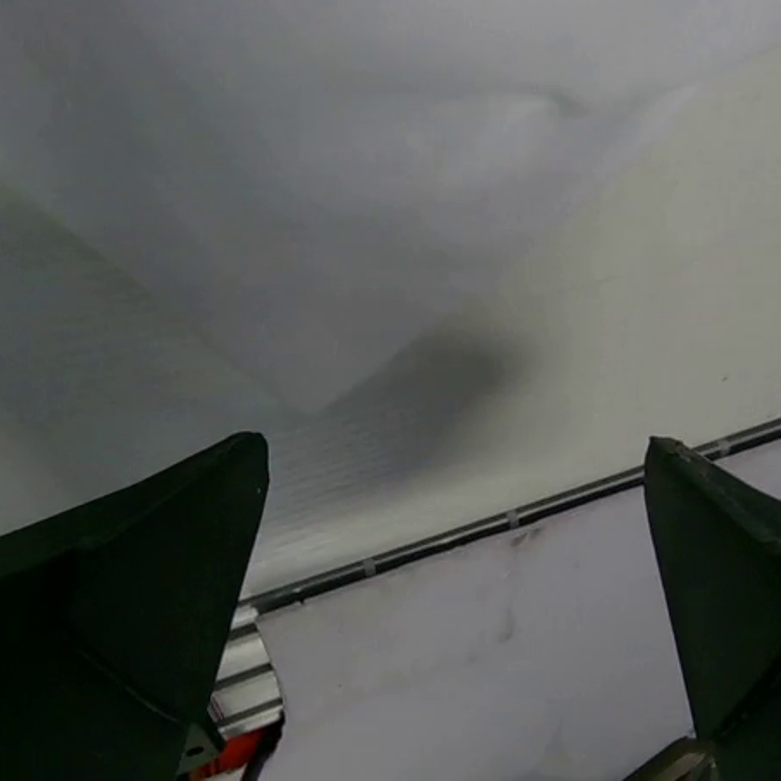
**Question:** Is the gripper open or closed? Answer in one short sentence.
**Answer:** The gripper is open.

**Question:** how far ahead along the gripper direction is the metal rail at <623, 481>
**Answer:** around 5.0 centimetres

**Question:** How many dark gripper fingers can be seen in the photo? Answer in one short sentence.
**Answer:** Two dark gripper fingers can be seen.

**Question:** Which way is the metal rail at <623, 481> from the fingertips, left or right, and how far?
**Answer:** right 6.1 centimetres

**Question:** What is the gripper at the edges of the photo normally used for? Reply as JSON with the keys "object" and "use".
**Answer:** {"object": "gripper", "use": "grasping and holding things"}

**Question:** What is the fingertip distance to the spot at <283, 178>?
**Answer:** around 6.6 centimetres

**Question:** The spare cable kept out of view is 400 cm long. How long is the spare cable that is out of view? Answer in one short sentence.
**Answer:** The spare cable is 400 cm long.

